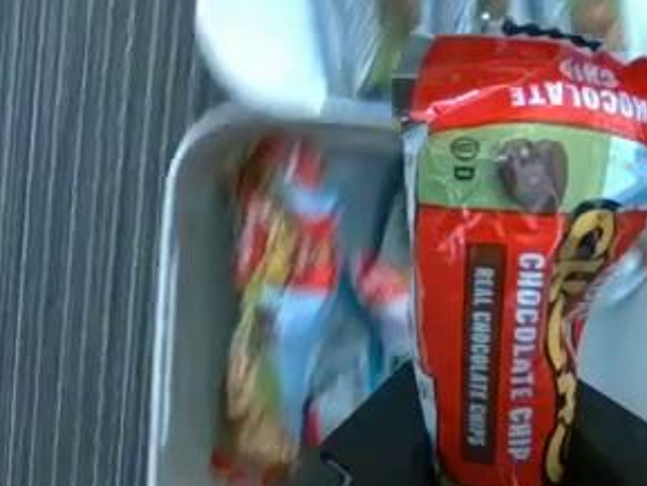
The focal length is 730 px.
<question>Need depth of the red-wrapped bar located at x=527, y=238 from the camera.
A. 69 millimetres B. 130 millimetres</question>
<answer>A</answer>
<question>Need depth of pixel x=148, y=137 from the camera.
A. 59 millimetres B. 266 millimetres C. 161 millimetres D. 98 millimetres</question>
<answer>B</answer>
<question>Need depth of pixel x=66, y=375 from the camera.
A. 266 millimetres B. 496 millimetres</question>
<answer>A</answer>
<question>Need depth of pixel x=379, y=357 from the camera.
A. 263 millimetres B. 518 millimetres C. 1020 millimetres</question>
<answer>A</answer>
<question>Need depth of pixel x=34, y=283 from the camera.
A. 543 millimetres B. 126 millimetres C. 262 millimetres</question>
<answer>C</answer>
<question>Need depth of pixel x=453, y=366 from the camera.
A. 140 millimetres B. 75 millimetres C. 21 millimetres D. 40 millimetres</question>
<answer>B</answer>
